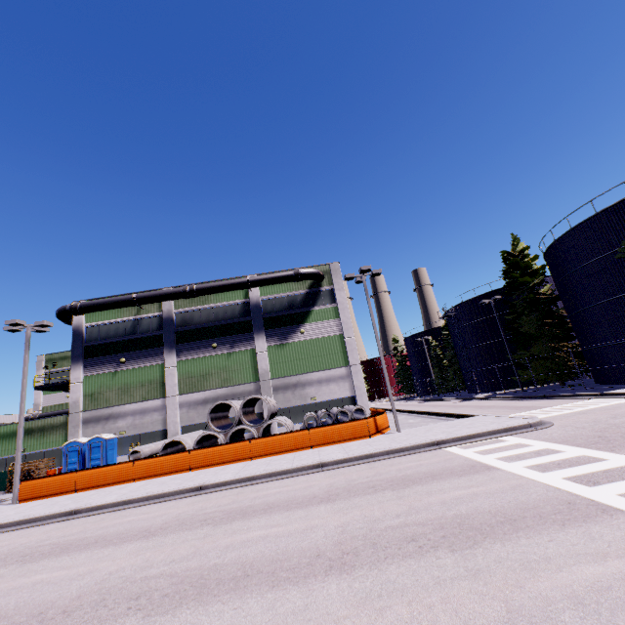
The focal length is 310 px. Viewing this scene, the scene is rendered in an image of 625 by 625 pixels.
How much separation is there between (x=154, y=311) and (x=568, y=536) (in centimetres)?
3059

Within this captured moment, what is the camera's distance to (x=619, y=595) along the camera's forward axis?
364 cm

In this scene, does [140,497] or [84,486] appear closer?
[140,497]

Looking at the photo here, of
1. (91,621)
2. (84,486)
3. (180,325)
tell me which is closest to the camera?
(91,621)

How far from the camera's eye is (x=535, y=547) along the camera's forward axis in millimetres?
4879

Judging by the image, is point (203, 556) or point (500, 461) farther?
point (500, 461)

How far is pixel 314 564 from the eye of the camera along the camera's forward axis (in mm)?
5527

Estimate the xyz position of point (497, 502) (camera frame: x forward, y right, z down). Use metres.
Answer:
(6.77, 4.01, 4.12)

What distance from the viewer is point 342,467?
41.7 feet

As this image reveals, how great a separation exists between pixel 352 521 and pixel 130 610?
4365 millimetres

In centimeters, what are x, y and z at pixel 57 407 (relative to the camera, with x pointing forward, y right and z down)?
(4156, -3396, 1266)

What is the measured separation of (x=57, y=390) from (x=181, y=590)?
32.0m

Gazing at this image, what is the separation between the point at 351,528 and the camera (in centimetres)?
675

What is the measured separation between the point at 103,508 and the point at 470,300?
43028 millimetres

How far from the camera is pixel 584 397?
19906mm

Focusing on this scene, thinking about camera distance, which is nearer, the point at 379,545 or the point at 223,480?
the point at 379,545

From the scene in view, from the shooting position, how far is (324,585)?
191 inches

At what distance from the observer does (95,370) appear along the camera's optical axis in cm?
2734

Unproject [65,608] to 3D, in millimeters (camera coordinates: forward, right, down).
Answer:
(5535, -4368, 5250)

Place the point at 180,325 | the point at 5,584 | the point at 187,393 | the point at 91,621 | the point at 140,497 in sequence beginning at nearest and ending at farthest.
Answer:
the point at 91,621 → the point at 5,584 → the point at 140,497 → the point at 187,393 → the point at 180,325

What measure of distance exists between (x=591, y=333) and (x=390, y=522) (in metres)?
27.8

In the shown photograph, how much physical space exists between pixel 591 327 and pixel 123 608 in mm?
32254

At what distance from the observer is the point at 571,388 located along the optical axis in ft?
87.8
